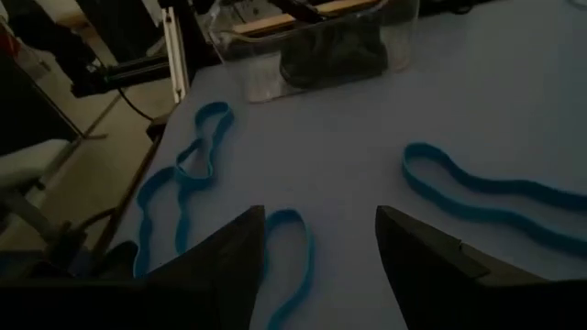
Operator: Find the real distance, not the image one, between the surface at x=389, y=293 and the surface at x=442, y=102. Give it in inches. Reply in plain English.
Robot: The 3D distance between the surface at x=389, y=293 and the surface at x=442, y=102 comes to 8.4 inches.
Operator: Check: the surface at x=359, y=49 nearer than 30 inches to camera? (yes/no)
Robot: Yes.
Operator: How far does the surface at x=44, y=158 sit from the surface at x=128, y=269, in inches? Reply in plain English.
Robot: The distance from the surface at x=128, y=269 to the surface at x=44, y=158 is 14.3 inches.
Operator: What distance separates the surface at x=442, y=102 from the camera, in inches? Reply in plain English.
Robot: Relative to the camera, the surface at x=442, y=102 sits at a depth of 12.3 inches.
